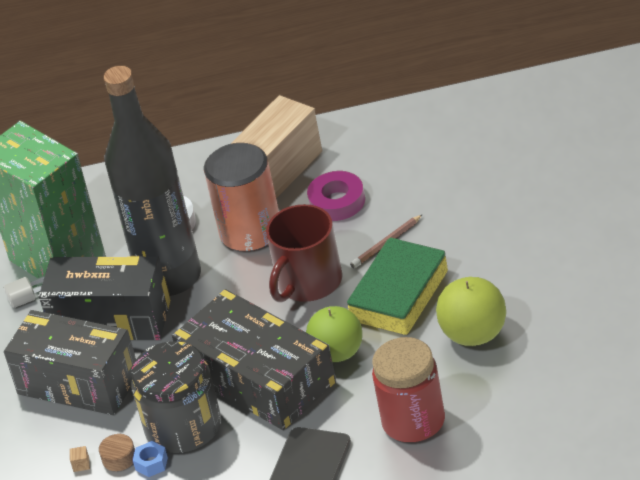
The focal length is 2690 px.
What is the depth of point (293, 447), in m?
2.869
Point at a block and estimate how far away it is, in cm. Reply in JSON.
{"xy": [285, 139], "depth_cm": 314.8}
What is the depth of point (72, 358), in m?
2.927
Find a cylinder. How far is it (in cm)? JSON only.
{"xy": [117, 452], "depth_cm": 288.5}
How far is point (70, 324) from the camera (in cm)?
296.6
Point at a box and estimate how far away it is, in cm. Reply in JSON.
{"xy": [259, 358], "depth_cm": 290.0}
